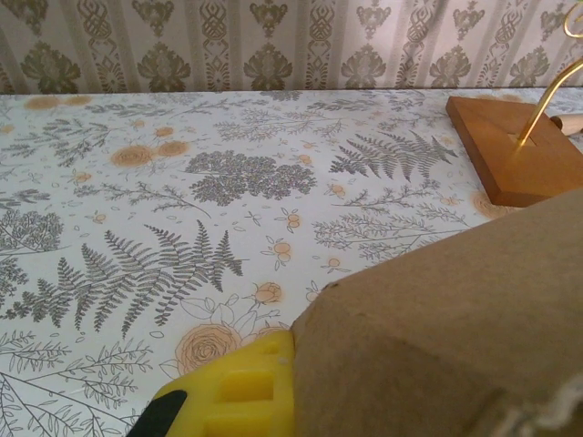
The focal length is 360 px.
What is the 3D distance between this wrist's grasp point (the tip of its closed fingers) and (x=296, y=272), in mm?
175

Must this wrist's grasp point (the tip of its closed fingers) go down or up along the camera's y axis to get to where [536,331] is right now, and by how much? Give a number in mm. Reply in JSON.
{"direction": "up", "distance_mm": 20}

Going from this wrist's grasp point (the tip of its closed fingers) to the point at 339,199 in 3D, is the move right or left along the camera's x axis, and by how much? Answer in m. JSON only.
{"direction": "right", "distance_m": 0.040}

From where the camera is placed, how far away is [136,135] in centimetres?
39.8

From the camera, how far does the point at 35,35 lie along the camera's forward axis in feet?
1.409

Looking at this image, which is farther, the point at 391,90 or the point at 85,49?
the point at 391,90

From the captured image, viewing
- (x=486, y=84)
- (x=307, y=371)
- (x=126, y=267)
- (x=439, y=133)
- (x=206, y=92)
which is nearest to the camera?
(x=307, y=371)

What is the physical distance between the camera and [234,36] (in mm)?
466

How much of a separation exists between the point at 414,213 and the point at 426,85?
1.069 feet

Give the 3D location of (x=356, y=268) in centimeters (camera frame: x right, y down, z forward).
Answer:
(4.8, 3.8, 27.6)

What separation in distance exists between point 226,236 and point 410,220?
163mm

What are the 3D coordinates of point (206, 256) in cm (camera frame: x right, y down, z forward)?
(-6.8, 2.9, 27.5)

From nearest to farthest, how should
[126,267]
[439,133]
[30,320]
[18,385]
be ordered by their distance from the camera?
[18,385], [30,320], [126,267], [439,133]

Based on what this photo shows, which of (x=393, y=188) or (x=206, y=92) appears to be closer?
(x=393, y=188)

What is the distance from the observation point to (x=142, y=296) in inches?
9.66

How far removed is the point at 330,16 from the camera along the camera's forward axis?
0.468 meters

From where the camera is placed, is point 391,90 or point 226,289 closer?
point 226,289

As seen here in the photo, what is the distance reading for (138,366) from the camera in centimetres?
21.0

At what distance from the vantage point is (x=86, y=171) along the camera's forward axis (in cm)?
34.5

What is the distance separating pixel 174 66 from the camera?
0.479m

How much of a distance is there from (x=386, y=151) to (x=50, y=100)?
1.388ft

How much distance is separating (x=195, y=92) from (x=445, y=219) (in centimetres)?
36.4

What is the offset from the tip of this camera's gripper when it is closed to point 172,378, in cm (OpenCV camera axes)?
(-7.3, 5.9, 11.3)

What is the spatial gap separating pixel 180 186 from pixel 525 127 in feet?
1.250

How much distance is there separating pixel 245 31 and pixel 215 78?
3.01 inches

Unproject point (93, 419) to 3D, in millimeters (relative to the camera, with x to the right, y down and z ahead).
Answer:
(-108, 107, 188)

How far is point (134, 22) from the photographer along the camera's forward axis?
436 millimetres
